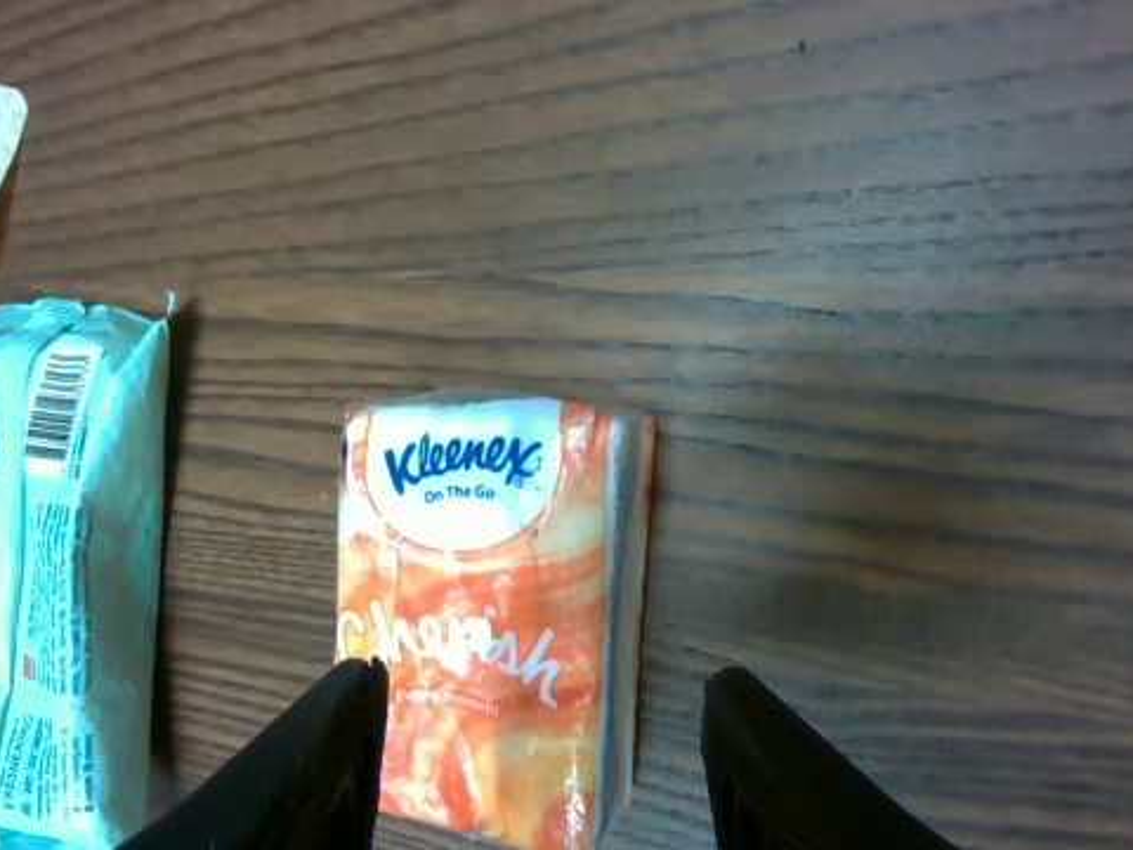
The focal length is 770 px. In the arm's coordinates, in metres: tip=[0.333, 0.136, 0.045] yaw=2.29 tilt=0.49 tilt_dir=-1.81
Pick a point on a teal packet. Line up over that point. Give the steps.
Teal packet: at (8, 589)
Spot straight below the gripper: (592, 649)
Error right in the picture ≈ -0.136 m
Error up in the picture ≈ -0.005 m, after correcting for the viewing angle (in raw pixels, the point is above the landing spot)
Picture right, in the arm's axes = (cos(yaw), sin(yaw)) = (cos(2.29), sin(2.29)) = (-0.659, 0.752)
Picture up, in the arm's axes = (-sin(yaw), cos(yaw)) = (-0.752, -0.659)
Move = error right × picture right + error up × picture up = -0.136 × (-0.659, 0.752) + (-0.005) × (-0.752, -0.659) = (0.093, -0.099) m
Target = tip + move = (0.333, 0.136) + (0.093, -0.099) = (0.426, 0.037) m
Distance to move = √(0.093² + (-0.099)²) = 0.136 m
Already lined up (within 0.02 m)? 0.136 ≥ 0.02, so no
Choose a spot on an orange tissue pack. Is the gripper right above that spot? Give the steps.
Orange tissue pack: at (496, 482)
Spot straight below the gripper: (592, 649)
Error right in the picture ≈ -0.014 m
Error up in the picture ≈ 0.025 m
Picture right, in the arm's axes = (cos(yaw), sin(yaw)) = (cos(2.29), sin(2.29)) = (-0.659, 0.752)
Picture up, in the arm's axes = (-sin(yaw), cos(yaw)) = (-0.752, -0.659)
Move = error right × picture right + error up × picture up = -0.014 × (-0.659, 0.752) + 0.025 × (-0.752, -0.659) = (-0.010, -0.027) m
Target = tip + move = (0.333, 0.136) + (-0.010, -0.027) = (0.323, 0.109) m
Distance to move = √((-0.010)² + (-0.027)²) = 0.029 m
Lined up (within 0.02 m)? 0.029 ≥ 0.02, so no
